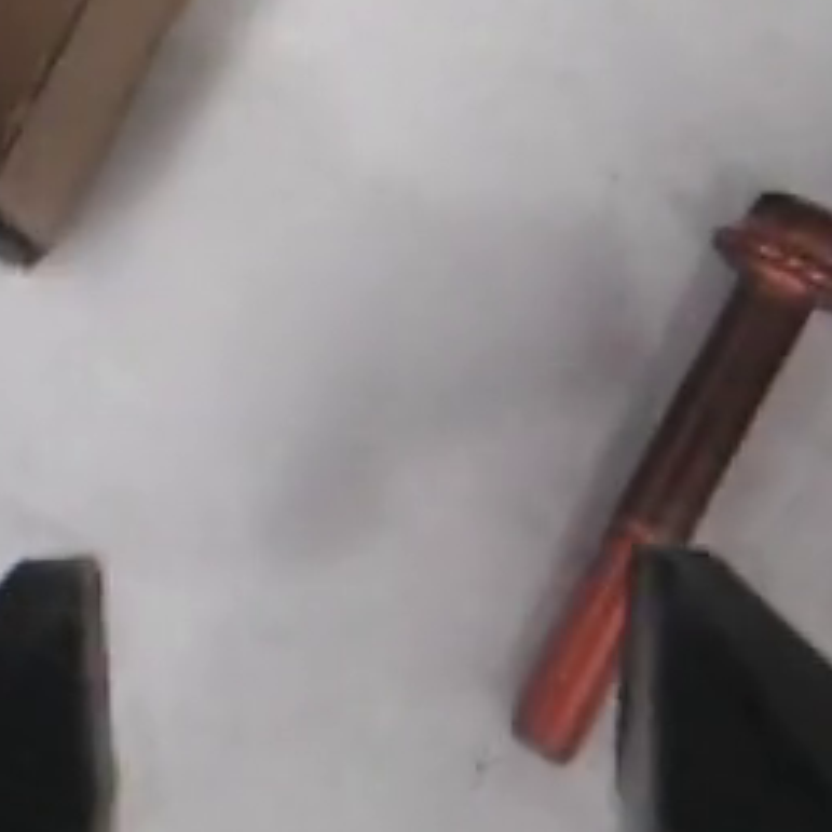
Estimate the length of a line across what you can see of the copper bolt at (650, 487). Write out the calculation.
Physical span: about 6.9 cm
Opposite edges: (527, 679), (829, 211)
Apparent span = sqrt((829 - 527)^2 + (679 - 211)^2) = 557 px
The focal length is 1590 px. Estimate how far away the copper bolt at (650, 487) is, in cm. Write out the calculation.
Depth = focal length * physical span / apparent span = 1590 * 6.9 / 557 = 19.7 cm
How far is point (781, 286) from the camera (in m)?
0.20
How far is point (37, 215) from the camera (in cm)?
18.7
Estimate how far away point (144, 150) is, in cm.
20.9
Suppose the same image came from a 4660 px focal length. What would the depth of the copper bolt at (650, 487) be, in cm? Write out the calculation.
Depth = focal length * physical span / apparent span = 4660 * 6.9 / 557 = 57.7 cm
